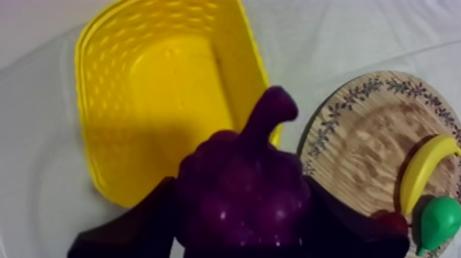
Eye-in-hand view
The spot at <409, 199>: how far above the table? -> 3.2 centimeters.
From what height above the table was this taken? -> 34.5 centimeters.
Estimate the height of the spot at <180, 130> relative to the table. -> 0.0 centimeters.
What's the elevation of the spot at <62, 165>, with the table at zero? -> 0.0 centimeters.
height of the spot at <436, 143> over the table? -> 3.7 centimeters.
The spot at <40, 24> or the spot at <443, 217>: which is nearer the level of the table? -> The spot at <40, 24>.
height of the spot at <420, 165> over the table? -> 3.6 centimeters.
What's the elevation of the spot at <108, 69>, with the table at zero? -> 4.9 centimeters.
